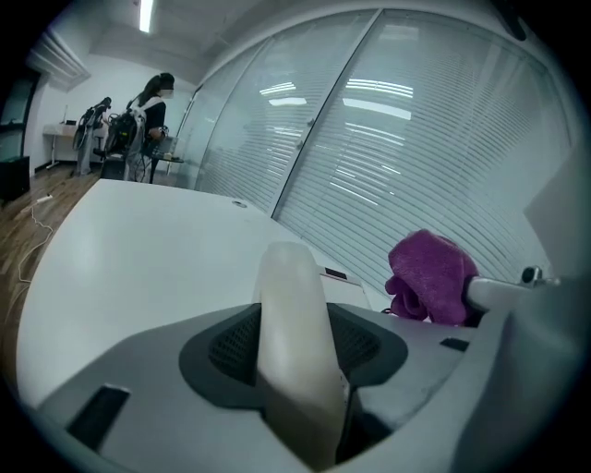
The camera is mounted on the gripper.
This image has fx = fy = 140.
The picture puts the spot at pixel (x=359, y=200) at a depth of 42.8 centimetres.
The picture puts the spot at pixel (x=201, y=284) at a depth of 16.6 centimetres.
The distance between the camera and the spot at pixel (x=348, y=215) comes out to 45.1 centimetres.
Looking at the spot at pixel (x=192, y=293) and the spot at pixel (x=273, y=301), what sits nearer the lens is the spot at pixel (x=273, y=301).
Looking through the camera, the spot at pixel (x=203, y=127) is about 119.1 centimetres away.
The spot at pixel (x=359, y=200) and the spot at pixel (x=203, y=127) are 183.1 centimetres apart.
